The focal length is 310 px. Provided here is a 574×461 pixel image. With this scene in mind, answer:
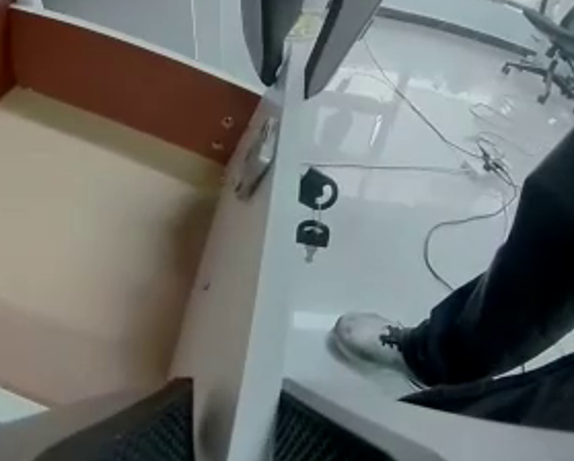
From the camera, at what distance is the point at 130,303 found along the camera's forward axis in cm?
18.4

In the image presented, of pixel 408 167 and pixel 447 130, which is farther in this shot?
pixel 447 130

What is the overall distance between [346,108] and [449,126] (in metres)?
0.458

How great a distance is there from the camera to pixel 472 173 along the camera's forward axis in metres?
1.077

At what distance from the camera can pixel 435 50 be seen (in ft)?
6.340

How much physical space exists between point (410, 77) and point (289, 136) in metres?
1.736

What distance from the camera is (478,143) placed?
1.216 metres

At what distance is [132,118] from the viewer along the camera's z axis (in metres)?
0.263

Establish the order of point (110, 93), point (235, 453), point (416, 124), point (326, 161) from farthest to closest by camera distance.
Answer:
1. point (416, 124)
2. point (326, 161)
3. point (110, 93)
4. point (235, 453)

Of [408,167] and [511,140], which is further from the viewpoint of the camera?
[511,140]

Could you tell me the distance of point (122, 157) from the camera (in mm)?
244

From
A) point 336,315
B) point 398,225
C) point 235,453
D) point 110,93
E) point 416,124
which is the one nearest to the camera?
point 235,453

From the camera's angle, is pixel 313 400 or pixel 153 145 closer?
pixel 313 400

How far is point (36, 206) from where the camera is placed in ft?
0.600

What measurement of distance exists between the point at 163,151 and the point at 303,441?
0.265 metres

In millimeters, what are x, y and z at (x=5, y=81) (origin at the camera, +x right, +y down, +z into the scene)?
(-292, -164, 228)

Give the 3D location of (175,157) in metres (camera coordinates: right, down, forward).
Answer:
(-0.104, -0.070, 0.277)

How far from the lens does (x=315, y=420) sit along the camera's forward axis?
0.077 metres

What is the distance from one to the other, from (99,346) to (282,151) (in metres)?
0.155

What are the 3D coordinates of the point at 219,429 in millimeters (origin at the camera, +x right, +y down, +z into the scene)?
(-21, 66, 91)

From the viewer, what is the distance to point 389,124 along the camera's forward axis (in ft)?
3.945

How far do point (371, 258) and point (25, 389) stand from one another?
754 mm

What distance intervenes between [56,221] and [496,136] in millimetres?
1631
